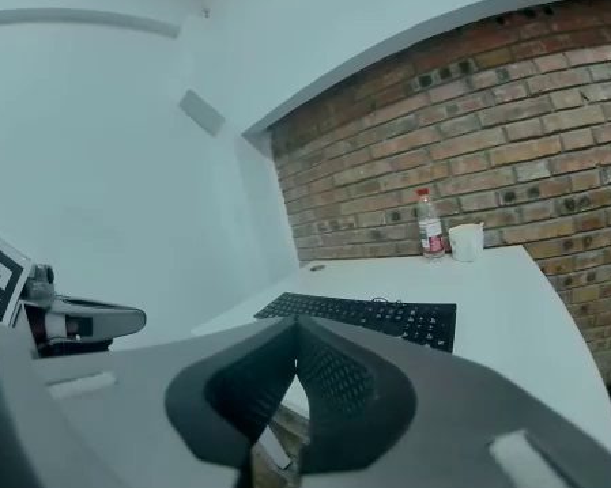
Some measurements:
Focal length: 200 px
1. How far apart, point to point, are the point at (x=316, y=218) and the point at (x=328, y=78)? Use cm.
Straight line: 55 centimetres.
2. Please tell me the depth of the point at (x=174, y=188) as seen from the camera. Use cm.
73 centimetres or so.
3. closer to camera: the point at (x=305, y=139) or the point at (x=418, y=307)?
Should be the point at (x=418, y=307).
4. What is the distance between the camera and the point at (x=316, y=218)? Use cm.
The depth is 89 centimetres.
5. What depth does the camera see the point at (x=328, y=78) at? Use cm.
55 centimetres.
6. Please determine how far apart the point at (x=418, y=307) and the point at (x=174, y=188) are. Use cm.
About 90 centimetres, straight-line.
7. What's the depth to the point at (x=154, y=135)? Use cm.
It's roughly 66 centimetres from the lens.
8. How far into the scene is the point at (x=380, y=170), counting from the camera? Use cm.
It's about 66 centimetres away.
